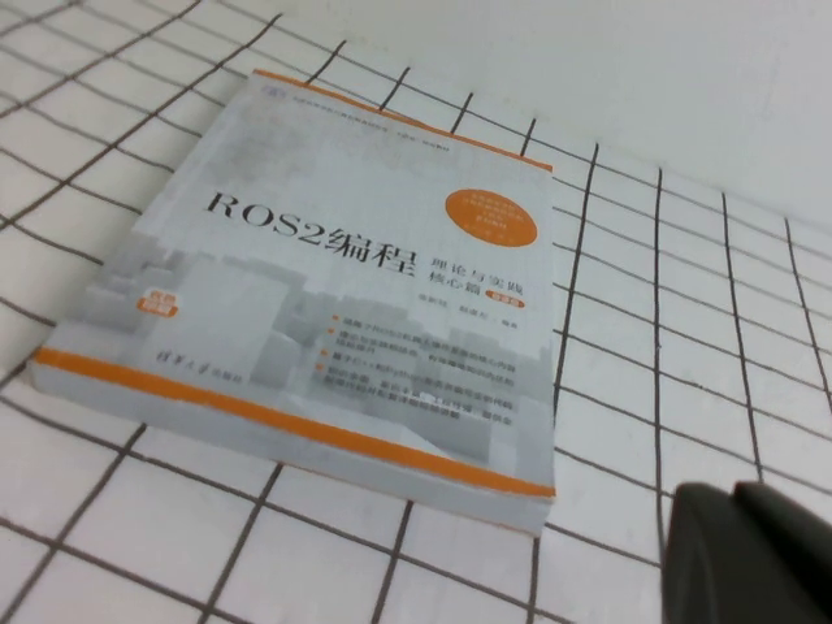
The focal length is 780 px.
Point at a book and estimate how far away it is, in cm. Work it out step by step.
Pixel: (328, 302)
Endpoints: (134, 226), (551, 350)
Span in pixels = sqrt((551 - 134)**2 + (350 - 226)**2) = 435 px
Physical span ~ 18.8 cm
Distance = focal length * physical span / span in pixels = 780 * 18.8 / 435 = 33.7 cm
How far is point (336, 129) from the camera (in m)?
0.441
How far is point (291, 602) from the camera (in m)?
0.245
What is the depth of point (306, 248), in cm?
35.1
